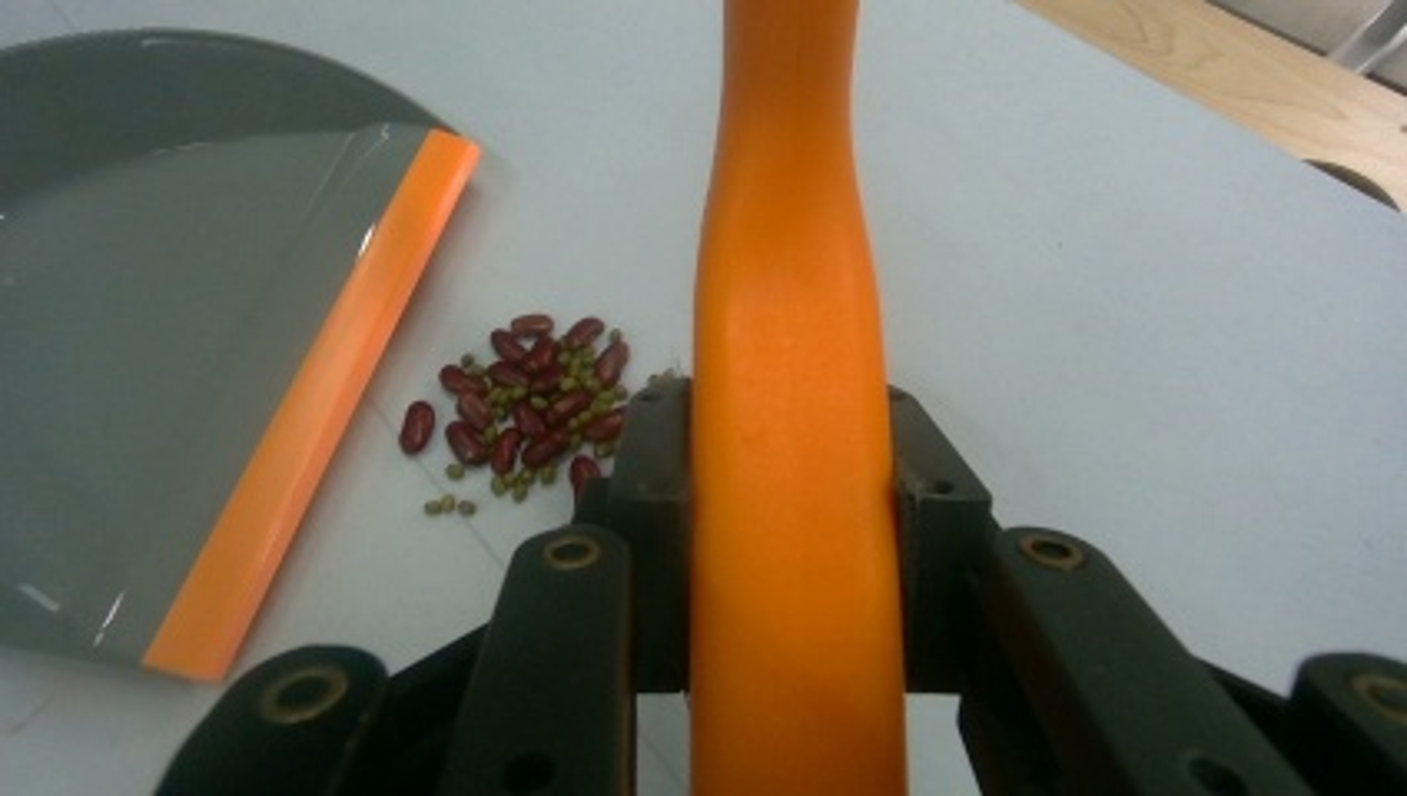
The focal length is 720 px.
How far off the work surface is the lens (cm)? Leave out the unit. 18.7
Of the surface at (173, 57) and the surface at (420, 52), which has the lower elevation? surface at (420, 52)
